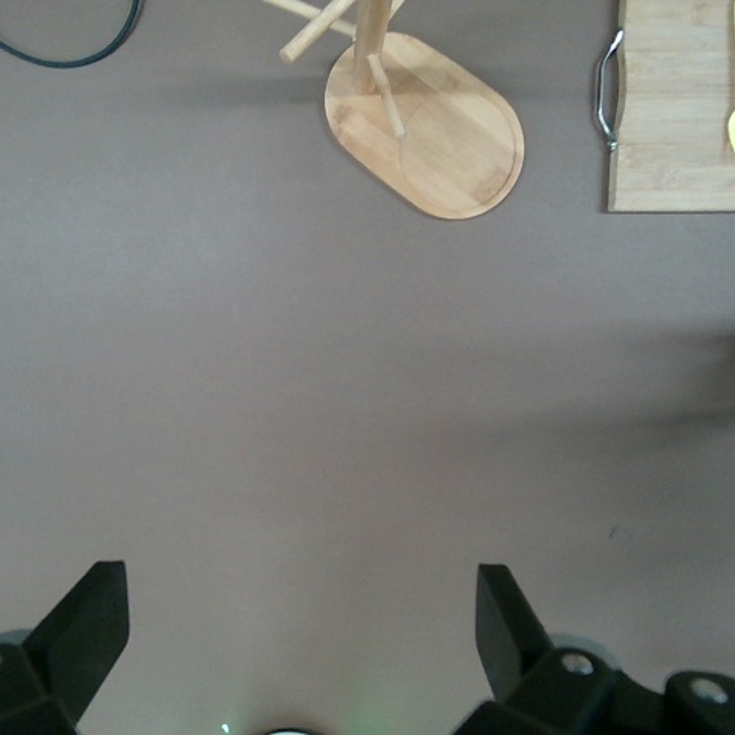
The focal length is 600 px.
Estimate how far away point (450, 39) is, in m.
0.598
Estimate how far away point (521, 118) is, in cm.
61.0
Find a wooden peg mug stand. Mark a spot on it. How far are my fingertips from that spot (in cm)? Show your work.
Where the fingertips would meet: at (301, 598), depth: about 16.4 cm
Wooden peg mug stand: at (447, 172), depth: about 60.9 cm
Forward = object depth - fingertip depth = 60.9 - 16.4 = 44.5 cm
Right of the fingertips: about 12.3 cm
Down from the fingertips: about -27.0 cm
Straight-line distance = sqrt(forward^2 + right^2 + down^2) = sqrt(44.5^2 + 12.3^2 + (-27.0)^2) = 53.5 cm
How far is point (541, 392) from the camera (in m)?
0.654
